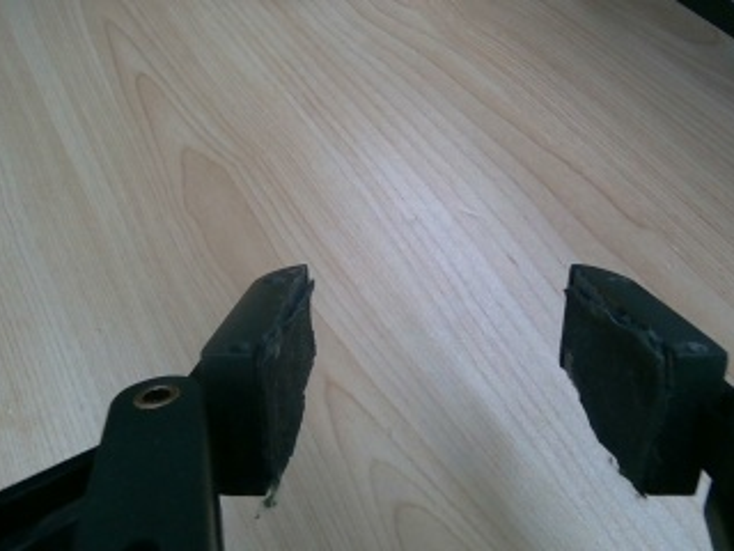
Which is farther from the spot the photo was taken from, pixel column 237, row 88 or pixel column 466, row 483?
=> pixel column 237, row 88
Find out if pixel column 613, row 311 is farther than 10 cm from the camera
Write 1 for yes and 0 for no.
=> 0
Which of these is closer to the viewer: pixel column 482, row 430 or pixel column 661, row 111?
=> pixel column 482, row 430
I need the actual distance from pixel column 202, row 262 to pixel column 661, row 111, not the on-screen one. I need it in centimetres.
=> 19.9
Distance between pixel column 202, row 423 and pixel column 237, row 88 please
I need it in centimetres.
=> 21.2
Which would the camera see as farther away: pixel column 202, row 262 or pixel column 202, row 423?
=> pixel column 202, row 262
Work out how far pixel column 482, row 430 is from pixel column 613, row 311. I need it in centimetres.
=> 9.3
